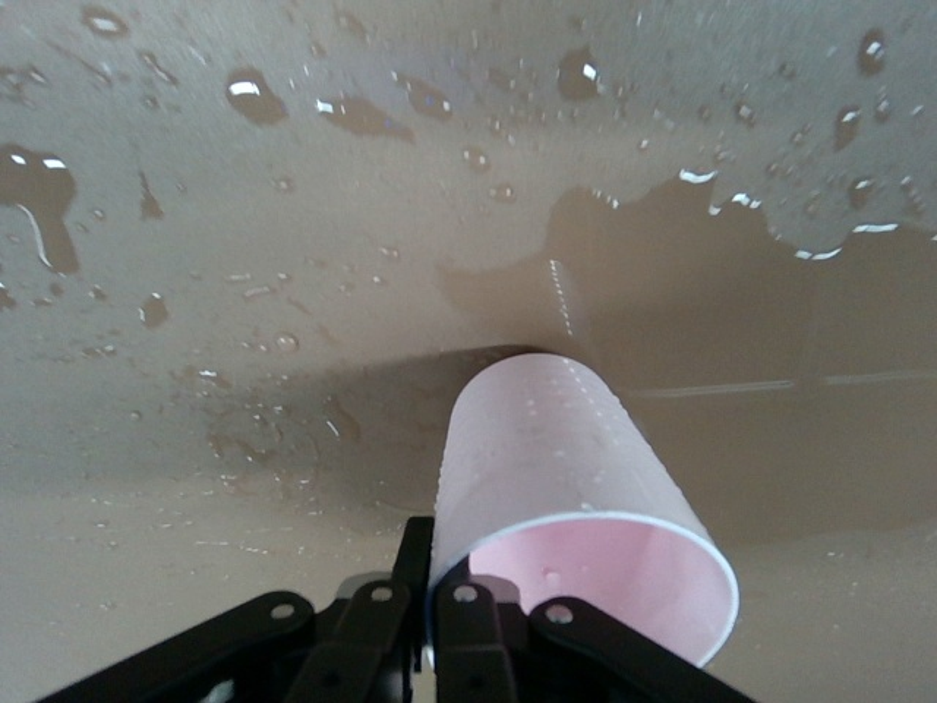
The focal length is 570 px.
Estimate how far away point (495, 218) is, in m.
0.175
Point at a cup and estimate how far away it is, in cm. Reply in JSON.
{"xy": [558, 504], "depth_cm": 11.2}
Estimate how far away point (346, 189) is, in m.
0.169
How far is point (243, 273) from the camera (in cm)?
18.0
